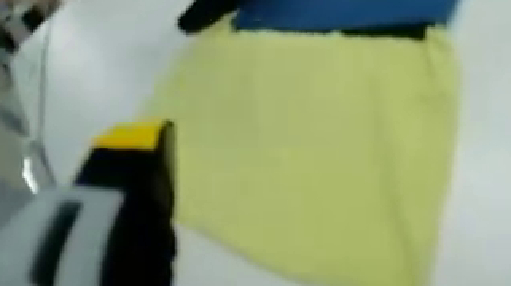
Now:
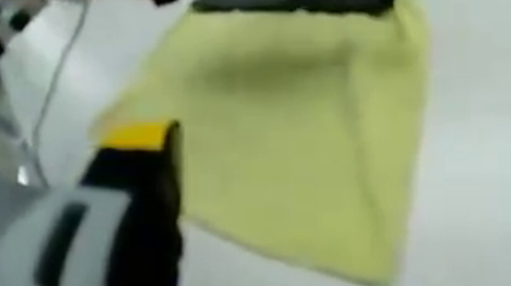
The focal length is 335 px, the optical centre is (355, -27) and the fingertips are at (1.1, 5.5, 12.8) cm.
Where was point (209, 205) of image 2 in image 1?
[225, 221]
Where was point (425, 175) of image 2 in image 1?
[453, 203]
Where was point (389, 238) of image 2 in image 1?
[416, 265]
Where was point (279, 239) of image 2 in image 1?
[302, 259]
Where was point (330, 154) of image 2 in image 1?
[358, 179]
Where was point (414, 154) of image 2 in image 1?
[445, 183]
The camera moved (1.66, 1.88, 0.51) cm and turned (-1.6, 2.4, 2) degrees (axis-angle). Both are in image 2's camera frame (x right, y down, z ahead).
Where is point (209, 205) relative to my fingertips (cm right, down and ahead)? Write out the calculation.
In image 1: (225, 221)
Lens distortion: too large to triangulate
Depth by eye ≈ 18.0 cm
Right of the camera ≈ -10.4 cm
Down from the camera ≈ 16.6 cm
Offset = (right, down, depth) - fingertips = (-10.4, 16.6, 18.0) - (1.1, 5.5, 12.8) = (-11.5, 11.1, 5.2) cm
Would the fingertips close on that exact spot? no
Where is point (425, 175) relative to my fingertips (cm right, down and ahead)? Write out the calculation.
In image 1: (453, 203)
Lens distortion: too large to triangulate
Depth by eye ≈ 16.8 cm
Right of the camera ≈ 4.1 cm
Down from the camera ≈ 11.9 cm
Offset = (right, down, depth) - fingertips = (4.1, 11.9, 16.8) - (1.1, 5.5, 12.8) = (3.0, 6.4, 4.0) cm
Would the fingertips close on that exact spot? no
